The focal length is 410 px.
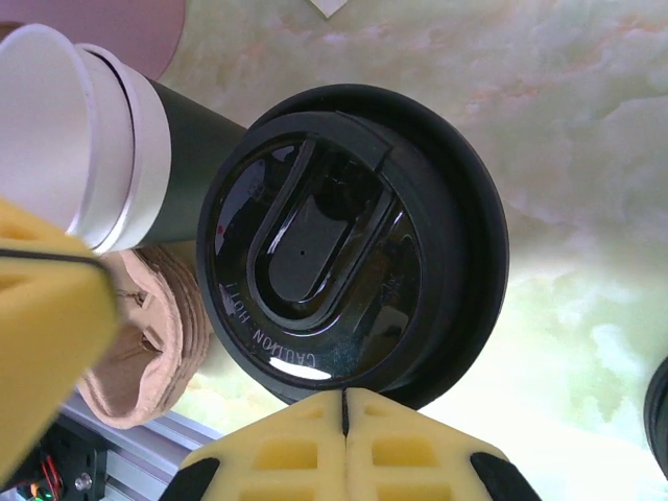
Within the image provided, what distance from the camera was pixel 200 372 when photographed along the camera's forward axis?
0.29 metres

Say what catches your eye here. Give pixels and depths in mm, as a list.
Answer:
- takeout coffee [344,240]: 100 mm
- open paper cup [72,136]: 197 mm

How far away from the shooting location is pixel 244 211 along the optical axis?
115 millimetres

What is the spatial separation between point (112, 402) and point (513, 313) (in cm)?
23.1

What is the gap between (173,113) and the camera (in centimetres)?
16.9

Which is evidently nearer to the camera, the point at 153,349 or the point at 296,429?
the point at 296,429

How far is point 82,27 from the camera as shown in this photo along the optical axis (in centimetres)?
24.2

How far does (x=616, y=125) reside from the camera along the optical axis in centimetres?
16.8

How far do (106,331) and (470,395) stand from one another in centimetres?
17.7

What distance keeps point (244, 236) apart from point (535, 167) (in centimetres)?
13.9

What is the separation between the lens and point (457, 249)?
0.09m

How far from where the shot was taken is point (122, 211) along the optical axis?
150 millimetres

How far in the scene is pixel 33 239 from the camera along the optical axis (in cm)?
6.5

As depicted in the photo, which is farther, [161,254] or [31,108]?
[161,254]

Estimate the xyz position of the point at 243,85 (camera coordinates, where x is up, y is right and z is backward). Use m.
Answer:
(0.108, -0.060, -0.262)

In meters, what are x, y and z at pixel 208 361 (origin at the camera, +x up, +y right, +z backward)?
(-0.077, -0.090, -0.283)

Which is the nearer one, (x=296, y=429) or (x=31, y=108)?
(x=296, y=429)

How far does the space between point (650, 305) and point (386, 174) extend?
143 millimetres
